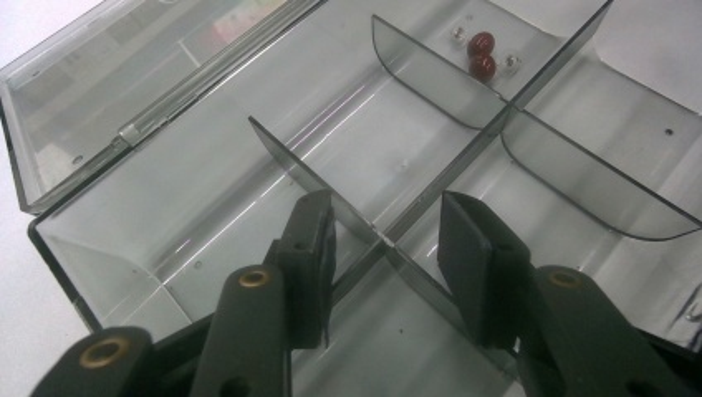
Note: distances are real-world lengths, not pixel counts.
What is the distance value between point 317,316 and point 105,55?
0.575 feet

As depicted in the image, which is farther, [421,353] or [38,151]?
[38,151]

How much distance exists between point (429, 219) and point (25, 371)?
14.2 centimetres

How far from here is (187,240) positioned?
12.9 centimetres

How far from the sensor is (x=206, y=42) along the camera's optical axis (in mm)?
167

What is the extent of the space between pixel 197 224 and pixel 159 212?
0.052 ft

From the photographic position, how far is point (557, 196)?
0.408 ft

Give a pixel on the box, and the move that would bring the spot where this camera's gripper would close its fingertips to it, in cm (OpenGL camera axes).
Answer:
[164, 205], offset (-7.9, 0.5, -2.0)

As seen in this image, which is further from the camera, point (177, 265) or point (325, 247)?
point (177, 265)

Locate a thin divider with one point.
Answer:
[396, 253]

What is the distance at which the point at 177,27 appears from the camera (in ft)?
0.565

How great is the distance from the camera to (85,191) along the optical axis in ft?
0.300

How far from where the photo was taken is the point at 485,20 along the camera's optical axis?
0.157 meters

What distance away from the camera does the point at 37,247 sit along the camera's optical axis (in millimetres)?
84

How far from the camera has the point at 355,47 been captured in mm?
154

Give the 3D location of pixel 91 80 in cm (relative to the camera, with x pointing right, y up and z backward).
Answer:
(-11.9, 5.4, -16.3)

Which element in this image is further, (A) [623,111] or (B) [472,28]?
(B) [472,28]

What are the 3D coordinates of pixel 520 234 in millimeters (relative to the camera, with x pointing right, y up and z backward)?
(57, -12, -120)

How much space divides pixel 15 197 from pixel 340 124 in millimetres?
133
